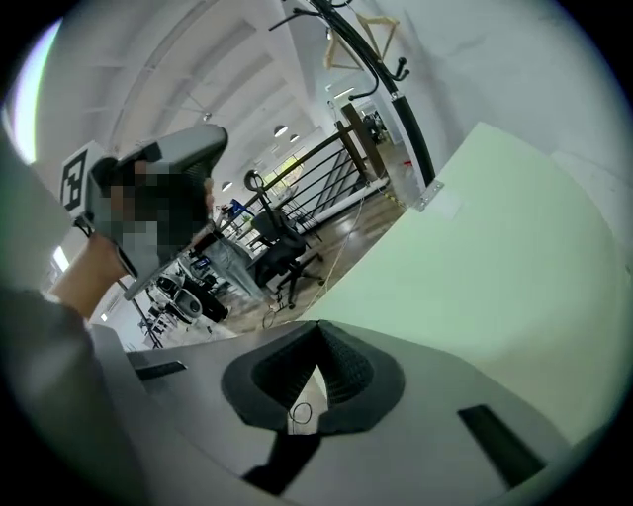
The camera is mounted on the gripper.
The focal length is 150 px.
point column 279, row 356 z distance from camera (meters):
0.068
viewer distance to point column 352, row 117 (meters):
1.482
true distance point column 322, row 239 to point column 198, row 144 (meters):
1.938
